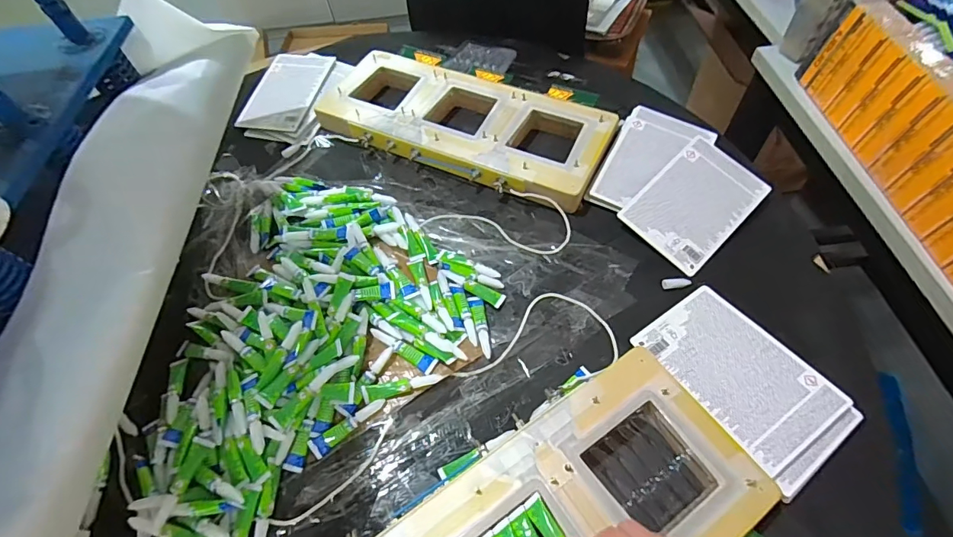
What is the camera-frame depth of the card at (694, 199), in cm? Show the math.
Edge pixels: (734, 159), (652, 248)
Real span parallel to the image plane ≈ 15.2 cm
Span in pixels = √((734 − 652)² + (248 − 159)²) = 121 px
Focal length ≈ 450 px
Distance from the camera = focal length × real span ÷ span in pixels = 450 × 15.2 ÷ 121 = 56.5 cm
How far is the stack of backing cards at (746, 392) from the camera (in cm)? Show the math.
Edge pixels: (676, 304), (827, 459)
Real span parallel to the image plane ≈ 21.8 cm
Span in pixels = √((827 − 676)² + (459 − 304)²) = 216 px
Distance from the camera = focal length × real span ÷ span in pixels = 450 × 21.8 ÷ 216 = 45.4 cm
